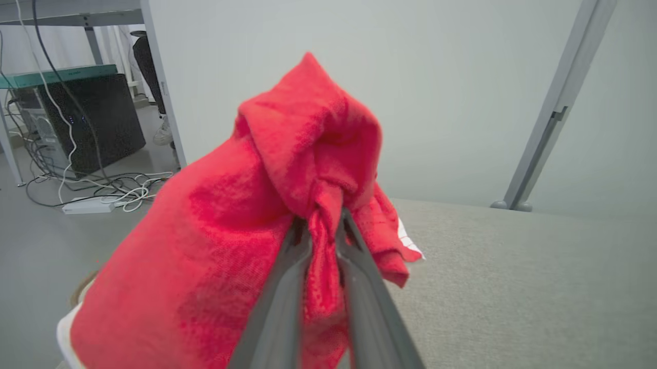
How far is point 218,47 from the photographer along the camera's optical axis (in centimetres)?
62.3

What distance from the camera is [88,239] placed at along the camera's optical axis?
0.922 m

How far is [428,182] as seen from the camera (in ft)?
2.338

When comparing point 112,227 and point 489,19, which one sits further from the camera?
point 112,227

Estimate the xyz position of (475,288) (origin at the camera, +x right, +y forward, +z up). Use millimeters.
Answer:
(158, 265, -97)

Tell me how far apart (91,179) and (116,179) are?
143 mm

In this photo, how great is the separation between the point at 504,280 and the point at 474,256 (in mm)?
42

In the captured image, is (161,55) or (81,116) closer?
(161,55)

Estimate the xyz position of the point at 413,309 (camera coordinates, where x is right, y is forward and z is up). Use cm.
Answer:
(8.4, 24.4, -10.9)

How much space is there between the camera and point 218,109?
708 mm

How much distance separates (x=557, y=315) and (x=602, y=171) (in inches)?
25.45

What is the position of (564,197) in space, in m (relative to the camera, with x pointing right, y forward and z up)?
(0.655, 0.671, 0.002)

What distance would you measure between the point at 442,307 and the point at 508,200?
615 mm

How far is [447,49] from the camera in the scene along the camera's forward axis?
0.546m

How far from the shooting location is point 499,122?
0.602 metres

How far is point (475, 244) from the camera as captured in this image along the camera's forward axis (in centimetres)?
33.1

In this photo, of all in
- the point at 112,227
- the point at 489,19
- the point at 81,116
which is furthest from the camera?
the point at 81,116

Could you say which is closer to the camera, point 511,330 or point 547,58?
point 511,330

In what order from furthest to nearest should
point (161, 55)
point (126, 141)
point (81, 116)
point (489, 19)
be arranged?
point (126, 141) → point (81, 116) → point (161, 55) → point (489, 19)

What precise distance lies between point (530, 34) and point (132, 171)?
1.792 metres

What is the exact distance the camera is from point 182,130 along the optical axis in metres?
0.762

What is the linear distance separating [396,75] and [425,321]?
547 millimetres

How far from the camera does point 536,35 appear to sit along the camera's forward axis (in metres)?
0.502
